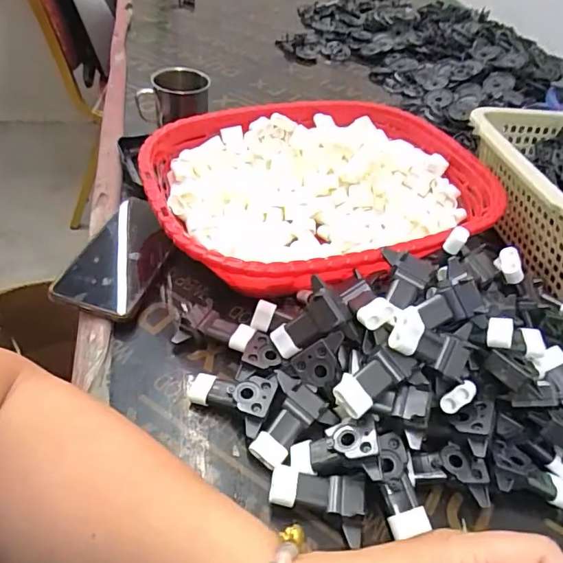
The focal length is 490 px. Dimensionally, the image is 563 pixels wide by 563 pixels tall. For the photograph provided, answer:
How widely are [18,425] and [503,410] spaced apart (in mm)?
339

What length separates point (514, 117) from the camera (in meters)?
0.60

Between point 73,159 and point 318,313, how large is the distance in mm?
1736

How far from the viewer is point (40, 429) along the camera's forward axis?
288 mm

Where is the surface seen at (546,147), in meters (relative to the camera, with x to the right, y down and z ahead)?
(0.325, -0.164, 0.605)

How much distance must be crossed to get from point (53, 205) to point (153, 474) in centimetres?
161.6

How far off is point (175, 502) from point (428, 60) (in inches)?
36.18

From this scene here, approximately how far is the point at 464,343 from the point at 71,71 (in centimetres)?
133.9

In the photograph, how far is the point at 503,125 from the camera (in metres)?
0.60

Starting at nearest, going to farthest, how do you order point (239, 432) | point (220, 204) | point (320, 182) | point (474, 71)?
point (239, 432) → point (220, 204) → point (320, 182) → point (474, 71)

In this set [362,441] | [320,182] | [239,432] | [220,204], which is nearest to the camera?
[362,441]

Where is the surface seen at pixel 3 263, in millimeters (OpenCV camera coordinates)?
(-803, -51, 1424)

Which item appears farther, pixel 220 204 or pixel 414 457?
pixel 220 204

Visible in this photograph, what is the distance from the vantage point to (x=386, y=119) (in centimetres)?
60.2

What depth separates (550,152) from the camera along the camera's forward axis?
599mm

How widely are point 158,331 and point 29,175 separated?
1.64m

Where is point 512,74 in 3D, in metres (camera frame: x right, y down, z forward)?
(0.392, -0.351, 0.836)

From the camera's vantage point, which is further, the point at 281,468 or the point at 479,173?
the point at 479,173

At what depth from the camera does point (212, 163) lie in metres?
0.53

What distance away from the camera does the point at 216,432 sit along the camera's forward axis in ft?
1.25

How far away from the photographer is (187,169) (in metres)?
0.51

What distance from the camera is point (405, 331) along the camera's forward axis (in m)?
0.34

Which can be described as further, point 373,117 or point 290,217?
point 373,117
